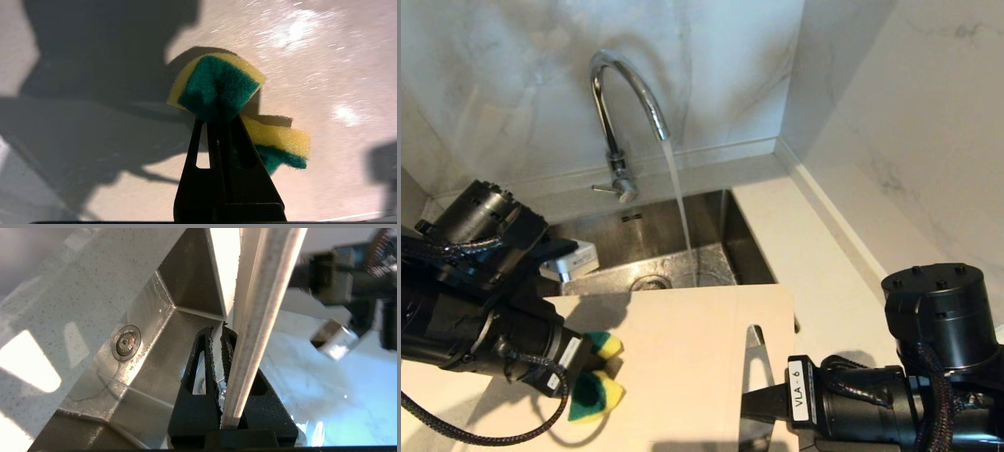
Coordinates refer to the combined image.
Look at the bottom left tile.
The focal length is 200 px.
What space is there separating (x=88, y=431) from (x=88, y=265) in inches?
20.24

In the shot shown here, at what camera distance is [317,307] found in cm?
72.4

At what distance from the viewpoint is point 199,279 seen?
1.971ft

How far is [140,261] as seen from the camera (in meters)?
0.284

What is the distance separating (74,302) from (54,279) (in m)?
0.030

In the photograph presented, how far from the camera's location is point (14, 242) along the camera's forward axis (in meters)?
0.359

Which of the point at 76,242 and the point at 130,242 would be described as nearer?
the point at 76,242

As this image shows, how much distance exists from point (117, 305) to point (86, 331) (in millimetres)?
53

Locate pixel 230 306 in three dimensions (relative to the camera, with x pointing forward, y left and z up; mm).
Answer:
(733, -120, 123)

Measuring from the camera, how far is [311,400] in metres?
0.631

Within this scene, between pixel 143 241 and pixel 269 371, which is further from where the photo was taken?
pixel 269 371

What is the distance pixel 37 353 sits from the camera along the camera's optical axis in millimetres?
199

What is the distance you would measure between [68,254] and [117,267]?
55 millimetres

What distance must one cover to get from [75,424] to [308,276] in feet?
1.975

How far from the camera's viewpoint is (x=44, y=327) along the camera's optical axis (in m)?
0.197

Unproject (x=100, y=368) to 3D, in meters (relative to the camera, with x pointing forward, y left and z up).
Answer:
(0.555, 0.269, -0.078)

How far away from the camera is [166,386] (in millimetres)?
665

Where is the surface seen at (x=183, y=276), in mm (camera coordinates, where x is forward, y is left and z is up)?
(615, 42, 195)

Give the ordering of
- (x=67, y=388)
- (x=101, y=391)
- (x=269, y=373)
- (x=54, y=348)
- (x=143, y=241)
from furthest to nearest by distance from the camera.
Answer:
(x=269, y=373), (x=101, y=391), (x=143, y=241), (x=67, y=388), (x=54, y=348)

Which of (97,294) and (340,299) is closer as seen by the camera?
(340,299)

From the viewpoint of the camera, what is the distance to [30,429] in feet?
0.705

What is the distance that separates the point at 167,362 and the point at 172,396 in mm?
119

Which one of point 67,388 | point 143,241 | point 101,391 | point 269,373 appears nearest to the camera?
point 67,388
